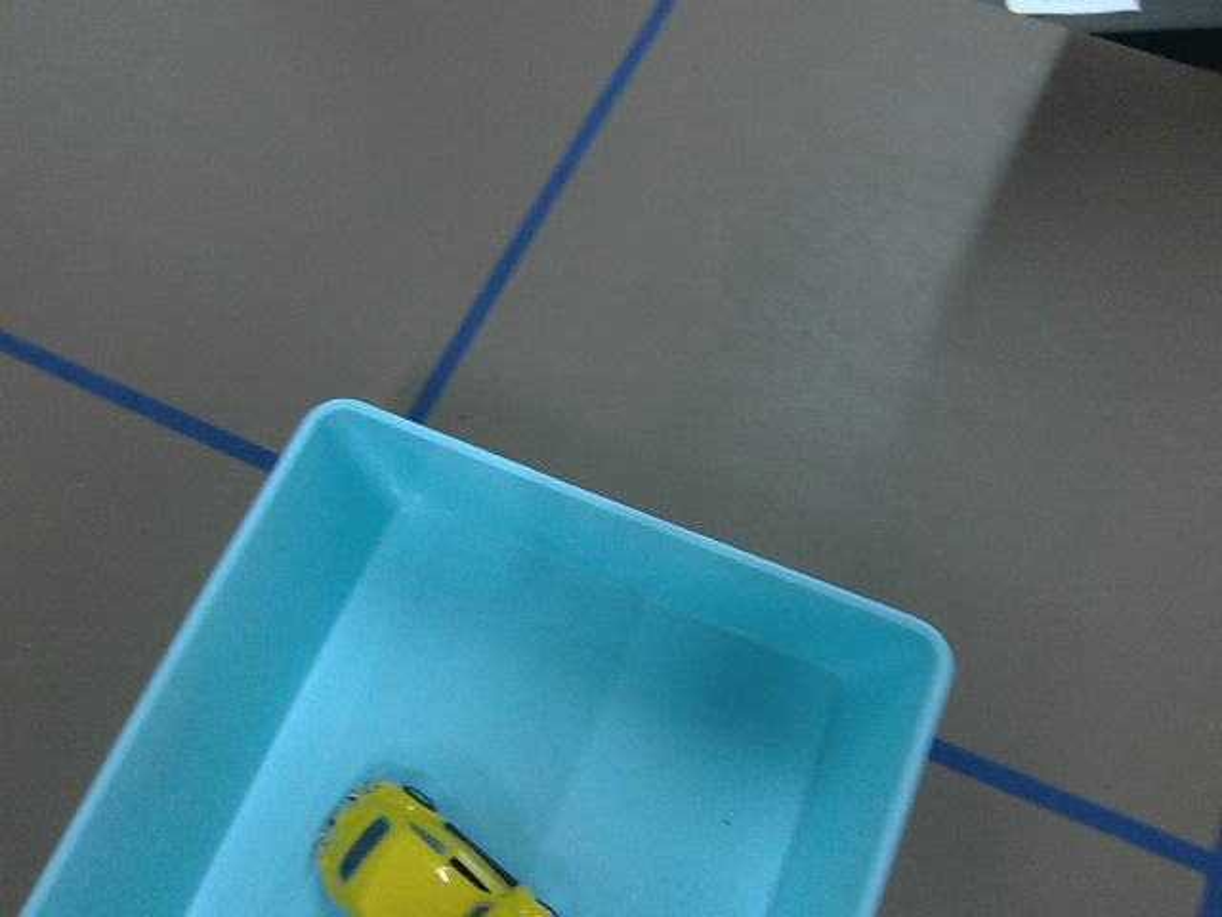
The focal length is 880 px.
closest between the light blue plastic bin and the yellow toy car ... yellow toy car
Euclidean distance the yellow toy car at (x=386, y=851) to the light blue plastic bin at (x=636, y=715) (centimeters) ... 11.5
